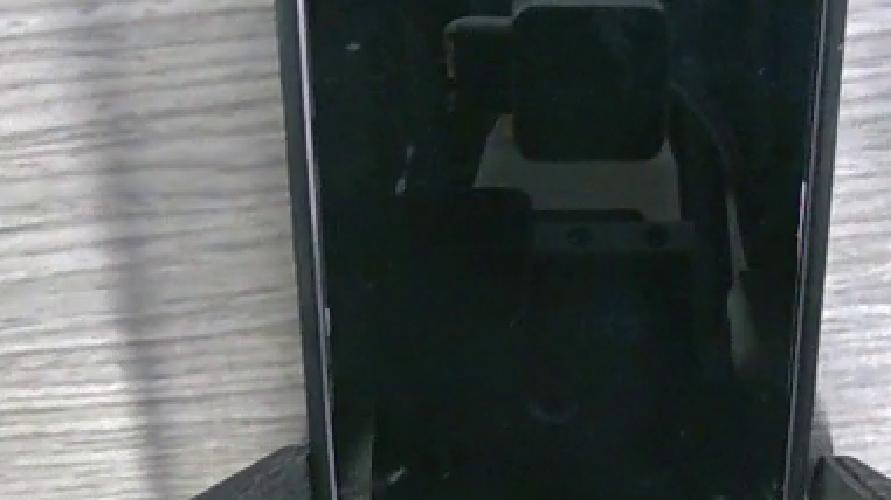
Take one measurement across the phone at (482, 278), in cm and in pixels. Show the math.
Actual size: about 7.5 cm
Edge pixels: (300, 278), (822, 278)
Apparent size = 822 - 300 = 522 px
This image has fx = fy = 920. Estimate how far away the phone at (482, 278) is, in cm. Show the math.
Depth = focal length * actual size / apparent size = 920 * 7.5 / 522 = 13.2 cm
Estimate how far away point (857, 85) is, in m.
0.133
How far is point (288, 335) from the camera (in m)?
0.144
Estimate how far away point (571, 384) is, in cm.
13.6
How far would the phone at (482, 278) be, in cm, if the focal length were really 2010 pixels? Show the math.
Depth = focal length * actual size / apparent size = 2010 * 7.5 / 522 = 28.9 cm
